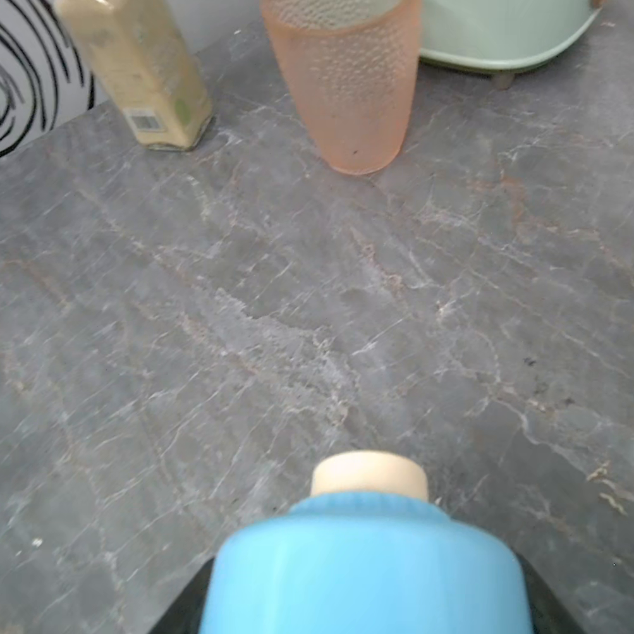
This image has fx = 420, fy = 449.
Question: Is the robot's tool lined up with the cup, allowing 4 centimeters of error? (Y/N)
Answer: N.

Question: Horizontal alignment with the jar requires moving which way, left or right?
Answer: Left, judging by the image.

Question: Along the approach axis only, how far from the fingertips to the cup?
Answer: Around 15.4 centimeters to go.

